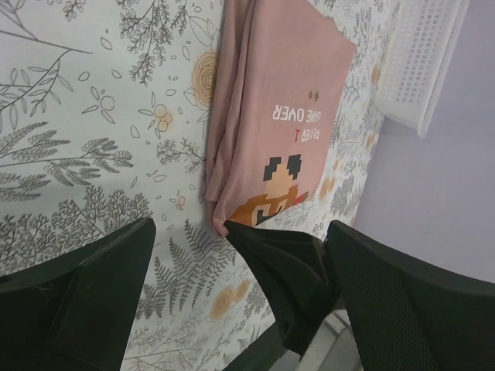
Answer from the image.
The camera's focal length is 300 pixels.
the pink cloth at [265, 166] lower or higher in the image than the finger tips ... higher
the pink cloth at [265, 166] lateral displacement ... right: 22 mm
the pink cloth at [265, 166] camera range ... 269 mm
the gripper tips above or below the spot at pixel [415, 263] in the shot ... above
